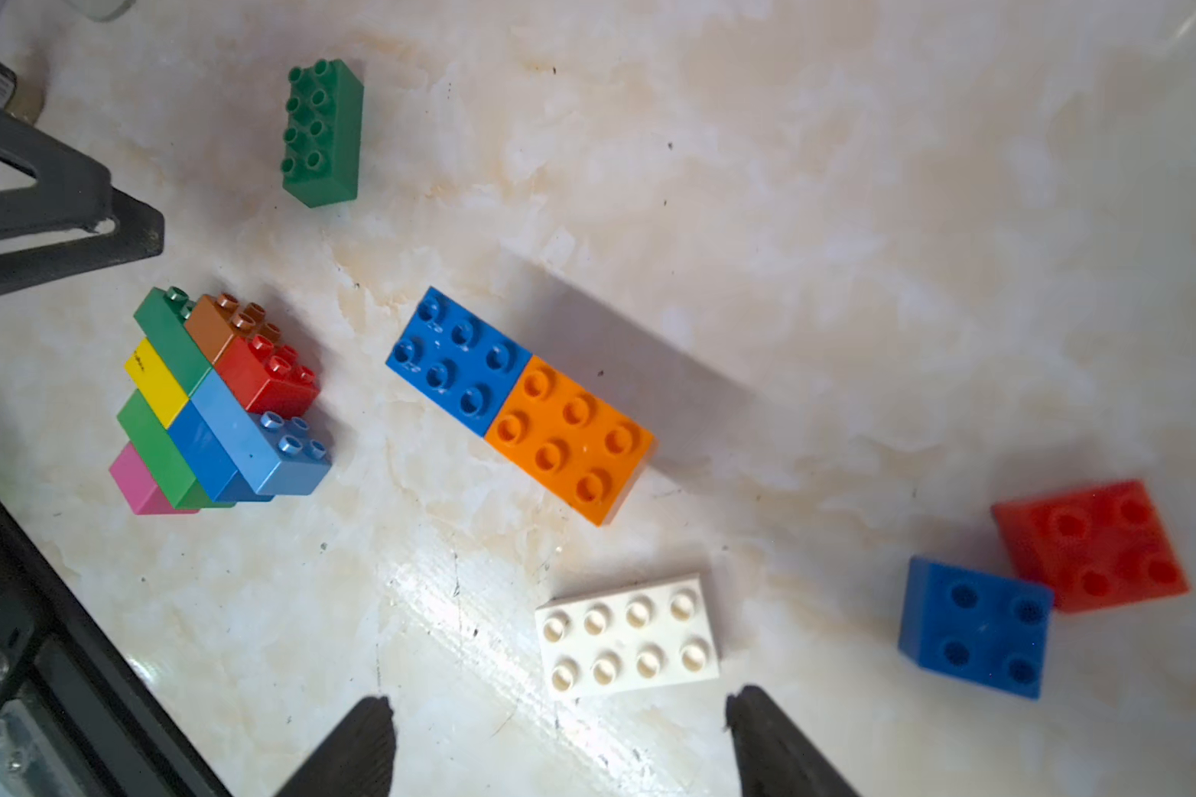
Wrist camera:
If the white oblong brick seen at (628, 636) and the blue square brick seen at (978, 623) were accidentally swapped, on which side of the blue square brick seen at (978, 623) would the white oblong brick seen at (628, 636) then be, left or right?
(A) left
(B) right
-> B
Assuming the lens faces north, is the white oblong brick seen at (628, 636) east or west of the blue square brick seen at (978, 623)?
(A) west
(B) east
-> A
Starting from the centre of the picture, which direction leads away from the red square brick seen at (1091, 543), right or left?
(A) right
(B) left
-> B
